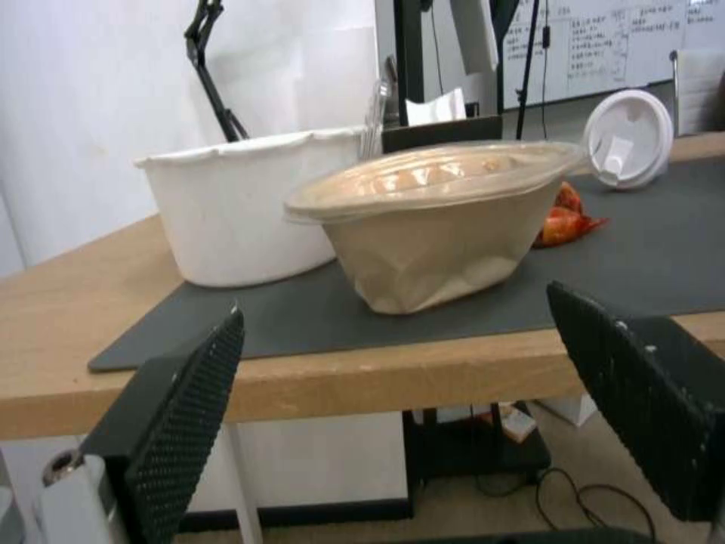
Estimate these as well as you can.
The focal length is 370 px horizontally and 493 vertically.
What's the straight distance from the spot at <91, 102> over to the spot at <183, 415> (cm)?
~96 cm

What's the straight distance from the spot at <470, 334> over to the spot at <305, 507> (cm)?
~103 cm

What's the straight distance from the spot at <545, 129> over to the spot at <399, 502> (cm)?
~228 cm

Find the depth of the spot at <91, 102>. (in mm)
~807 mm

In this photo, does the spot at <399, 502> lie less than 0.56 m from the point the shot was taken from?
No

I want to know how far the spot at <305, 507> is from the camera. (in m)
~1.09 m

